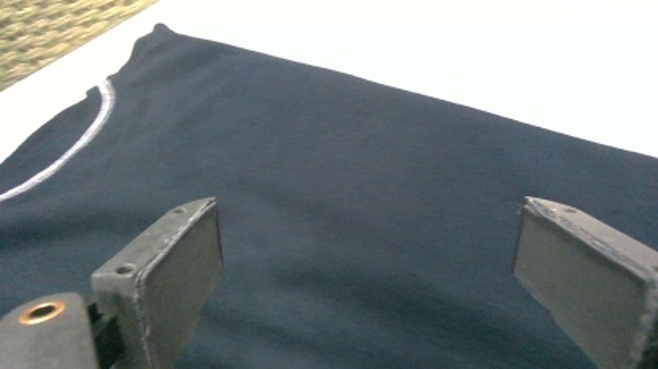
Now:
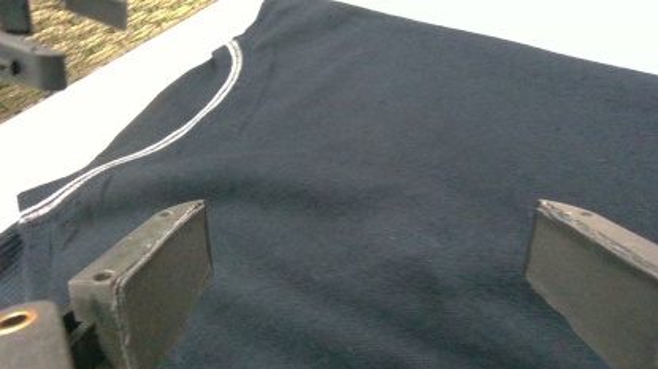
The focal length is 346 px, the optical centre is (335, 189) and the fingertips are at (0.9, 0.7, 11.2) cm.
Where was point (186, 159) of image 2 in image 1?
[49, 198]
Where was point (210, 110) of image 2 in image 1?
[79, 148]
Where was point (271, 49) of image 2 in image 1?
[142, 87]
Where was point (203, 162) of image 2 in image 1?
[65, 200]
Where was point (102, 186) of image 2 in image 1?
out of view
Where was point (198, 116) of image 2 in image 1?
[68, 155]
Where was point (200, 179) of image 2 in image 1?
[60, 216]
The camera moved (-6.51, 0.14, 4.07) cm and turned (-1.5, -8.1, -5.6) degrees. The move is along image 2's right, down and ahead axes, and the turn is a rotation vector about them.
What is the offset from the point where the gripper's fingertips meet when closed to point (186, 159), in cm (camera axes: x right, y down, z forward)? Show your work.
Same point in image 1: (49, 198)
Lens distortion: small
With the camera's turn undone = (49, 198) rotated by (1.5, 8.1, 5.6) degrees = (124, 165)
Disparity in x = 124 - 186 = -62 px
Pixels from centre = 124 - 335 = -211 px
Depth = (focal length × move right - pixels from centre × move ahead) / disparity = (346 × (-6.51) - (-211) × 4.07) / (-62) = (-2252.46 - (-858.77)) / (-62) = -1393.69 / (-62) = 22.5 cm
Right of the camera = (x - centre x) × depth / focal length = (186 - 335) × 22.5 / 346 = -9.7 cm
Down from the camera = (y - centre y) × depth / focal length = (159 - 189) × 22.5 / 346 = -2.0 cm
Offset = (right, down, depth) - fingertips = (-9.7, -2.0, 22.5) - (0.9, 0.7, 11.2) = (-10.6, -2.7, 11.3) cm
Between the fingers? no
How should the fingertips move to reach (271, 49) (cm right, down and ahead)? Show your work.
Same point in image 1: (142, 87)
Lens distortion: small
With the camera's turn undone = (142, 87) rotated by (1.5, 8.1, 5.6) degrees = (211, 69)
Disparity in x = 211 - 271 = -60 px
Pixels from centre = 211 - 335 = -124 px
Depth = (focal length × move right - pixels from centre × move ahead) / disparity = (346 × (-6.51) - (-124) × 4.07) / (-60) = (-2252.46 - (-504.68)) / (-60) = -1747.78 / (-60) = 29.1 cm
Right of the camera = (x - centre x) × depth / focal length = (271 - 335) × 29.1 / 346 = -5.4 cm
Down from the camera = (y - centre y) × depth / focal length = (49 - 189) × 29.1 / 346 = -11.8 cm
Offset = (right, down, depth) - fingertips = (-5.4, -11.8, 29.1) - (0.9, 0.7, 11.2) = (-6.3, -12.5, 17.9) cm
Between the fingers? no
